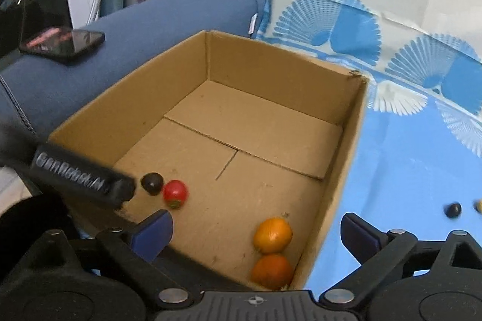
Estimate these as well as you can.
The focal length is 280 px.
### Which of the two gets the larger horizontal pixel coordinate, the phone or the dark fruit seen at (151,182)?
the dark fruit

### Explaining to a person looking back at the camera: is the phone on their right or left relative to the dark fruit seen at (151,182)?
right

